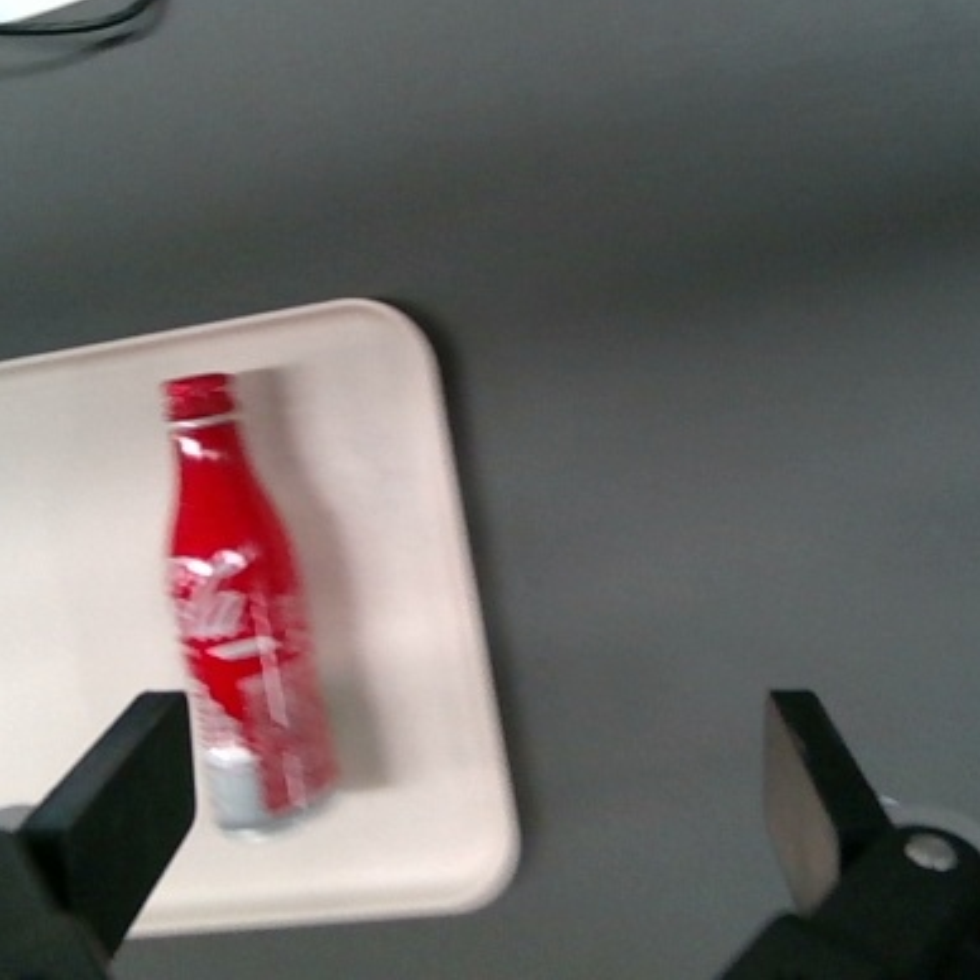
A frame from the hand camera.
**Question:** Okay, and how long is the bottle located at (261, 733)?
**Answer:** 7.4 inches

**Question:** Determine whether the bottle located at (261, 733) is narrower than 1 inch. Write 1 for yes and 0 for no.
**Answer:** 0

**Question:** what is distance of the bottle located at (261, 733) to the camera
**Answer:** 15.6 inches

